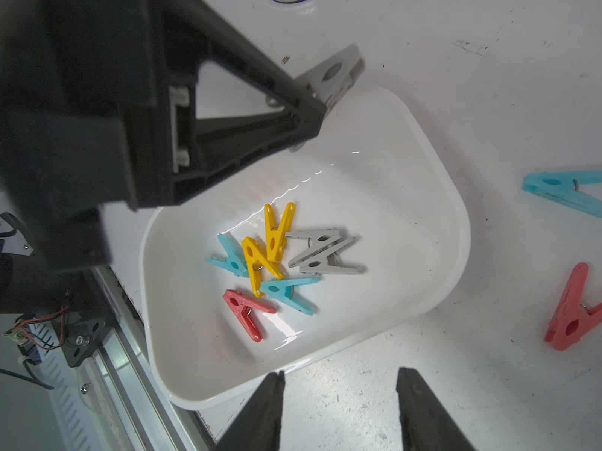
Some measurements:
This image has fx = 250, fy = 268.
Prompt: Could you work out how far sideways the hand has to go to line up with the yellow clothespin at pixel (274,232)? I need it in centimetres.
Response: I'd say 4.7 centimetres left.

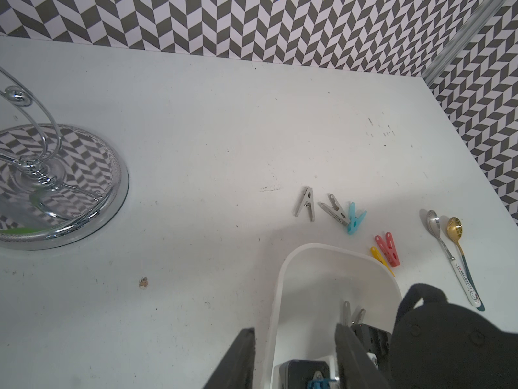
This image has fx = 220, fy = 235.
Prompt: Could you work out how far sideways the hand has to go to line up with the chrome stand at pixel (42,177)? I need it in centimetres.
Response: I'd say 27.0 centimetres left.

